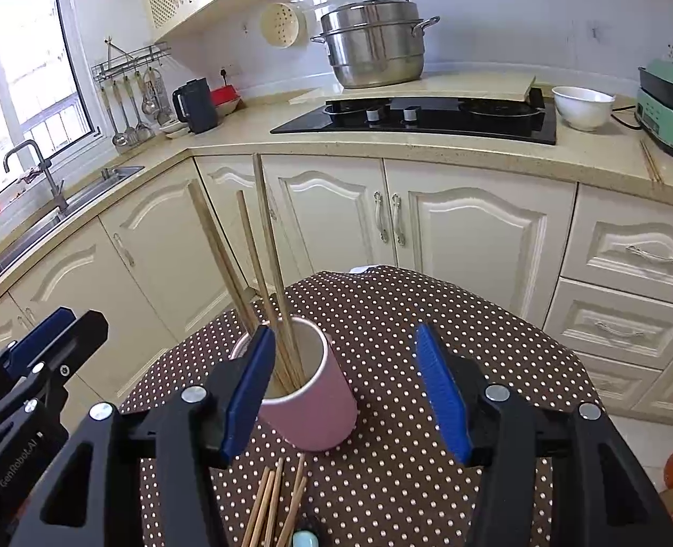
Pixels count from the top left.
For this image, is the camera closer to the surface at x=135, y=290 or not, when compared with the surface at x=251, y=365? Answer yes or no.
No.

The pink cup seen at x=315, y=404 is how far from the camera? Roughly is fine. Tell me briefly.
The distance from the camera to the pink cup seen at x=315, y=404 is 0.23 metres.

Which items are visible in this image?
Visible items include a pink cup, thin wooden sticks, a polka-dot cloth, a steel pot, a cooktop, a white bowl, a black kettle, hanging utensils, a sink and cabinets.

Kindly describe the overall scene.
The scene is a kitchen with cream-coloured cabinets and a long countertop that holds a sink, a cooktop and various kitchen items. In the foreground, a table covered with a dotted cloth holds a cup of sticks, with more sticks lying nearby. Black gripper parts with blue pads extend into the view from below.

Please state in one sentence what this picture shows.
The picture shows a robot gripper above a polka-dot covered table in a kitchen, with a pink cup holding several thin sticks between its fingers.

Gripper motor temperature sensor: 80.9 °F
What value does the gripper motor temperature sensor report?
It reports 80.9 °F.

